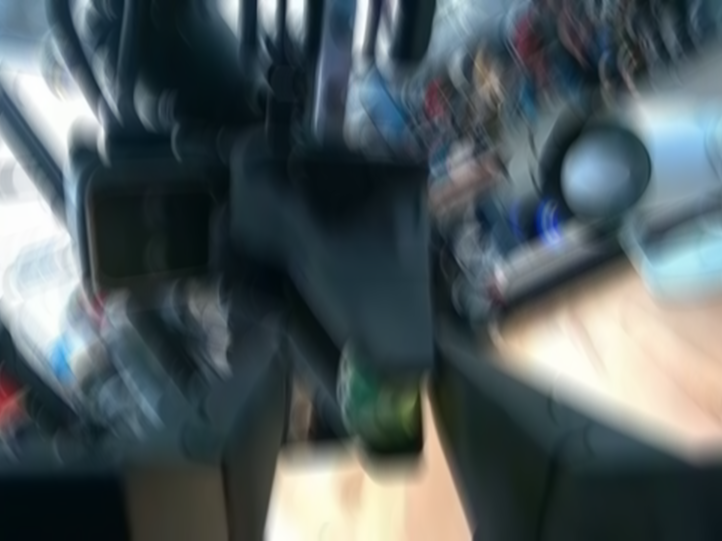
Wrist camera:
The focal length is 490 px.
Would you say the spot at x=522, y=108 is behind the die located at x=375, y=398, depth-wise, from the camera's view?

yes

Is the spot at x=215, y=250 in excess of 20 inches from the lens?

no

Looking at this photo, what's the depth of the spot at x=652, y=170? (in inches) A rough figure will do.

Looks like 16 inches.

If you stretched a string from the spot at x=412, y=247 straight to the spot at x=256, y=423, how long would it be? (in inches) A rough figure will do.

It's about 3 inches.

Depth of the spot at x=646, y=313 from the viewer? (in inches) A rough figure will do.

19 inches or so.

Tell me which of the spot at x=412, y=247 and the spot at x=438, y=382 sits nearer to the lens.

Looks like the spot at x=438, y=382.

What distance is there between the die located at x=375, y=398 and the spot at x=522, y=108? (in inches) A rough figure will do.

Somewhere around 200 inches.

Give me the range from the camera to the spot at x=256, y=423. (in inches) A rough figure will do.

Approximately 3 inches.

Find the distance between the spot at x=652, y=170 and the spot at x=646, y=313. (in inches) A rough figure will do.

That's roughly 6 inches.

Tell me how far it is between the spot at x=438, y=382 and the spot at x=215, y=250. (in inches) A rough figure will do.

They're about 4 inches apart.

